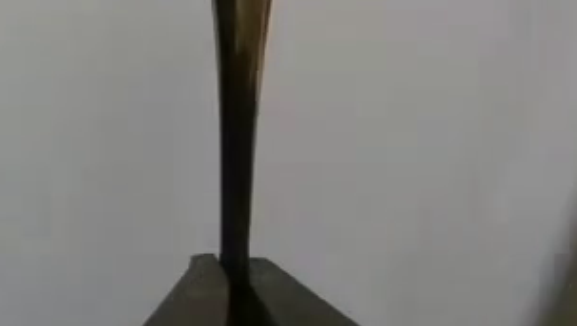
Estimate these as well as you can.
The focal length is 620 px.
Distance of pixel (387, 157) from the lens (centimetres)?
approx. 16.6 cm

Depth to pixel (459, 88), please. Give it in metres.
approx. 0.172 m

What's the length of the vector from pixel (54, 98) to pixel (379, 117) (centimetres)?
approx. 8.2 cm

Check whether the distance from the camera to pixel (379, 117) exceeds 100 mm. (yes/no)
yes

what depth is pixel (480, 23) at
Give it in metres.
approx. 0.173 m

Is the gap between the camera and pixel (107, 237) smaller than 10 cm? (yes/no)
no

